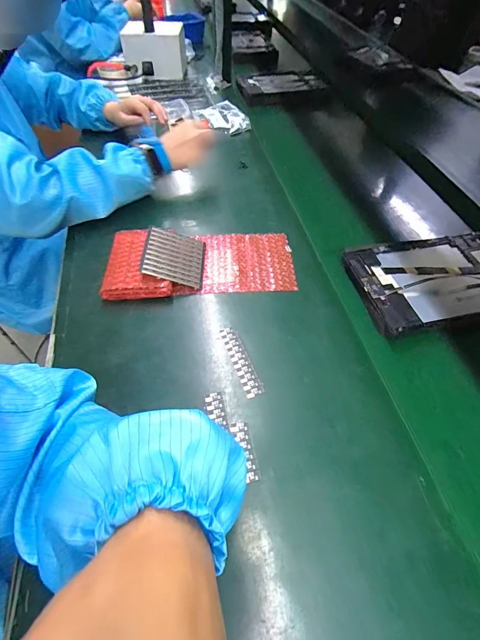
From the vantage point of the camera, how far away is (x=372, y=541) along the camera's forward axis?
0.291m

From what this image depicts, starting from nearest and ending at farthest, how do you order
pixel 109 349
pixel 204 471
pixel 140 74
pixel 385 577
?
1. pixel 204 471
2. pixel 385 577
3. pixel 109 349
4. pixel 140 74

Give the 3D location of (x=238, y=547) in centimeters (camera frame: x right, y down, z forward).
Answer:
(-0.2, 20.2, 28.8)

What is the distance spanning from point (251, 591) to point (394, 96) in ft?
4.390

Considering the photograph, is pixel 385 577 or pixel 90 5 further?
pixel 90 5

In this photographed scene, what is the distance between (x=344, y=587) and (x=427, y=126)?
1.228 metres

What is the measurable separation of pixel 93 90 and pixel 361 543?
0.873m

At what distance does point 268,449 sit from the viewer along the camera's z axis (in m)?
0.339

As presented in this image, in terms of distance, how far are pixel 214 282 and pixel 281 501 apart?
0.285m

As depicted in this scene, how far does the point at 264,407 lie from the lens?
36.1 centimetres

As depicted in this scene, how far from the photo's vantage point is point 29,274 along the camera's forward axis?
0.693 m

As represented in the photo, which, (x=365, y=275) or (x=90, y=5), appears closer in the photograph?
(x=365, y=275)

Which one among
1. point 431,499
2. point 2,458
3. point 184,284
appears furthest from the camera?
point 184,284

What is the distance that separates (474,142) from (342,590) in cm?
123.7

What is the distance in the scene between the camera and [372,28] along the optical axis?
1.314 metres

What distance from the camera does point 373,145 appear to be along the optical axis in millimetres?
1123

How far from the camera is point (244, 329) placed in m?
0.419

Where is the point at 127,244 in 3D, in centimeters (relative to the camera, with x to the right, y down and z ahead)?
(-16.6, -11.2, 48.1)

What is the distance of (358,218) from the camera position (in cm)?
125.3

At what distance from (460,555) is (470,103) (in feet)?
3.746

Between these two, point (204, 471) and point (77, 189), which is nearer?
point (204, 471)

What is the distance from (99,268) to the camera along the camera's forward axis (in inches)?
19.36

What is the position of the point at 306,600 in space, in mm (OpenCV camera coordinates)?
(55, 231, 268)
